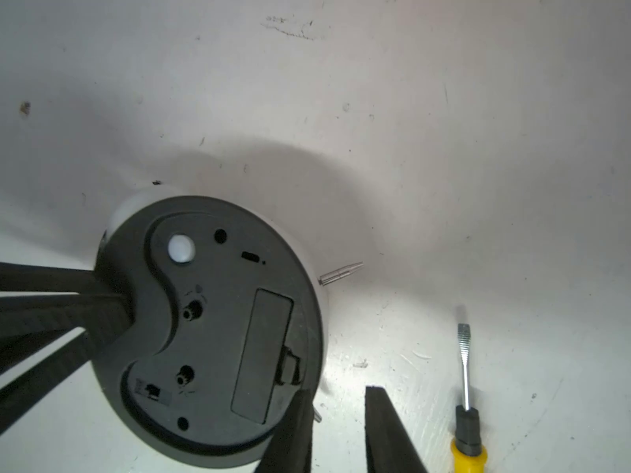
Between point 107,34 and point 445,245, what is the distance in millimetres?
250

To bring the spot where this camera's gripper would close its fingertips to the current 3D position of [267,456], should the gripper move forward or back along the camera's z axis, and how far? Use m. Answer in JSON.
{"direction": "back", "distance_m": 0.032}

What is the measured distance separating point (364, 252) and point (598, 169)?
12.4 cm

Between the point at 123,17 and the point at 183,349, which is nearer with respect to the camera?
the point at 183,349

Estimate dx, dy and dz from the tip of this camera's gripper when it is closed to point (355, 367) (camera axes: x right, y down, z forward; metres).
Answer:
(0.017, 0.020, 0.065)

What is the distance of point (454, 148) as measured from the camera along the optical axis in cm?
14.5

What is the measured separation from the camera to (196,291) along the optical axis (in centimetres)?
12.3

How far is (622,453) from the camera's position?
0.432ft

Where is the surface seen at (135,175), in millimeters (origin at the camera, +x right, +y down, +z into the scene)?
(-121, -38, 181)

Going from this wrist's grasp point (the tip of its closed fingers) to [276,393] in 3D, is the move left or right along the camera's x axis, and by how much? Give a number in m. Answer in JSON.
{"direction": "left", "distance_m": 0.024}

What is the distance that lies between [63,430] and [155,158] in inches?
8.10

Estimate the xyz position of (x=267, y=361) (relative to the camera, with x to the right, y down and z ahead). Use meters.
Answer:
(-0.021, 0.053, 0.117)

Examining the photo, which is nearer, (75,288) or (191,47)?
(75,288)

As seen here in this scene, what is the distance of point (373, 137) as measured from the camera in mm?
153

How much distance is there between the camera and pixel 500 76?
0.141m

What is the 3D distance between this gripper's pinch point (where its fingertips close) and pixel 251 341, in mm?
45

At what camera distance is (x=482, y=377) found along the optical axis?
14.4cm

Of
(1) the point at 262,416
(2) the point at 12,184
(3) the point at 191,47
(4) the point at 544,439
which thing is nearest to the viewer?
(1) the point at 262,416

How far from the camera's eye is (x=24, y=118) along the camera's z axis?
19.7 centimetres

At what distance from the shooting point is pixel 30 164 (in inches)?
7.75

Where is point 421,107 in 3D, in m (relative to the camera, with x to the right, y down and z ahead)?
(0.059, -0.066, 0.148)

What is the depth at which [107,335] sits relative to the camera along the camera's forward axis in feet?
0.386

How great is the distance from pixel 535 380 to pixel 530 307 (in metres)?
0.038

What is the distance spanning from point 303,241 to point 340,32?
0.114 meters

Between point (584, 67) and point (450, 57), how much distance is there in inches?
2.53

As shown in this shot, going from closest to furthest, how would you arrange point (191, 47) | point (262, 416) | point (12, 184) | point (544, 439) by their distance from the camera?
point (262, 416) < point (544, 439) < point (191, 47) < point (12, 184)

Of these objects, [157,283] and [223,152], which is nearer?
[157,283]
